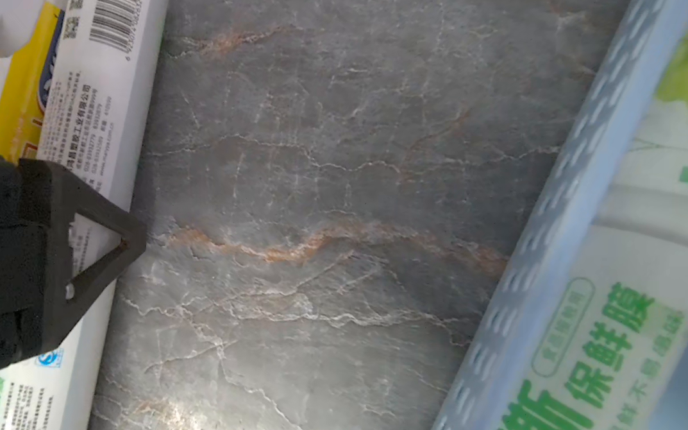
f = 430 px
(1) For my depth test, please say which of the light blue basket at (557, 277) and point (131, 128) is the farther object.
Solution: point (131, 128)
(2) depth of point (318, 254)
A rough figure will do.
Solution: approx. 21cm
(3) Between point (18, 58) and point (654, 175), which is nearer the lens?
Solution: point (654, 175)
(4) how far is it point (326, 318) to the light blue basket at (557, 277)
A rough figure will do.
Solution: approx. 11cm
(5) I need the actual distance from point (131, 128) to point (654, 175), not the on-screen one. A rough figure will do.
Solution: approx. 21cm
(6) Could you check which is nearer to the camera, point (620, 380) or point (326, 318)?
Solution: point (620, 380)
(7) distance from camera to point (257, 109)? A rough figure will do.
Solution: approx. 22cm
